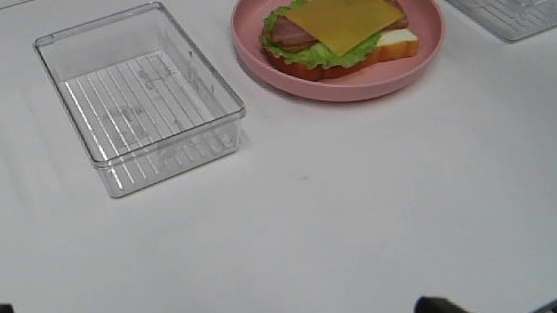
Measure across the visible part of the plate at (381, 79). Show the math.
Actual span ≈ 20.3 cm
Edges: (232, 33), (443, 33)
Span in the image = 443 − 232 = 211 px
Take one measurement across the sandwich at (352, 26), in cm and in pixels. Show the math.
Actual span ≈ 14.4 cm
Edges: (264, 52), (404, 12)
Span in the image = √((404 − 264)² + (52 − 12)²) = 146 px
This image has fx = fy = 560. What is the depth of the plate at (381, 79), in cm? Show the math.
Distance from the camera = focal length × actual span / span in the image = 560 × 20.3 / 211 = 53.9 cm
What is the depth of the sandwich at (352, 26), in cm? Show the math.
Distance from the camera = focal length × actual span / span in the image = 560 × 14.4 / 146 = 55.2 cm
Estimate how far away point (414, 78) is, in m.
0.52
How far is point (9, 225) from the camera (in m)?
0.46
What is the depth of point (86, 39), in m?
0.55
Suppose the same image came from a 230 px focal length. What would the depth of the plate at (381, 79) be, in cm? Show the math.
Distance from the camera = focal length × actual span / span in the image = 230 × 20.3 / 211 = 22.1 cm
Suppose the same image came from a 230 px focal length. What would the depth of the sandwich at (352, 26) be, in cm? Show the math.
Distance from the camera = focal length × actual span / span in the image = 230 × 14.4 / 146 = 22.7 cm
